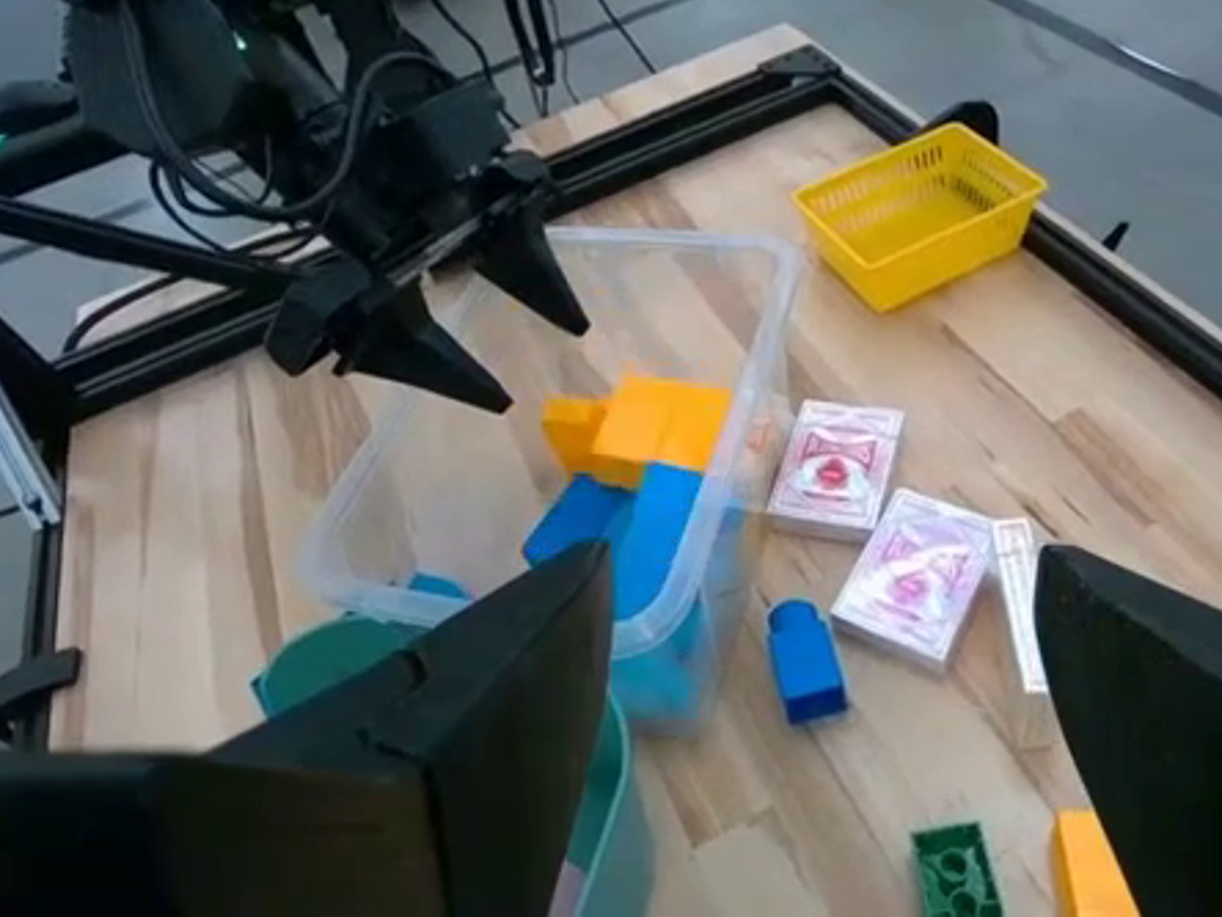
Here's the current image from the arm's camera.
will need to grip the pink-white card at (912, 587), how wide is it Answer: Roughly 6.4 cm.
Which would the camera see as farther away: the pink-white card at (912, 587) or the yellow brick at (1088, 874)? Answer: The pink-white card.
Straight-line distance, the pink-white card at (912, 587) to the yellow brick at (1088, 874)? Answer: Roughly 15.9 cm.
